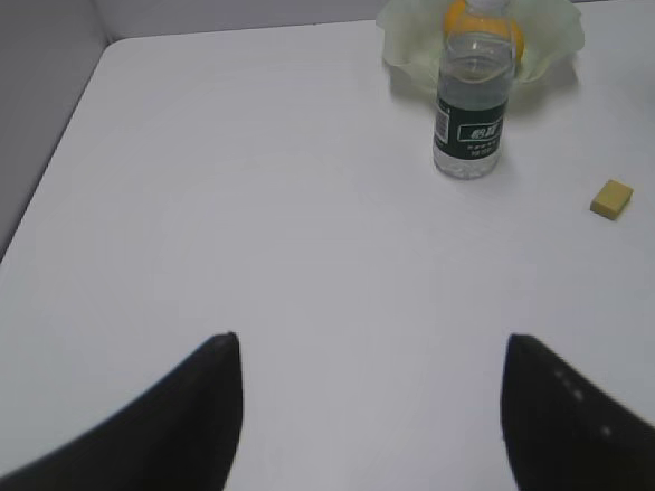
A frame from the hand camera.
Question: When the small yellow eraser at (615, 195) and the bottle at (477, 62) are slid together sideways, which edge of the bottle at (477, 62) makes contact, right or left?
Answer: right

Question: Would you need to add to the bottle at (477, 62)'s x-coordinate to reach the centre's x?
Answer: no

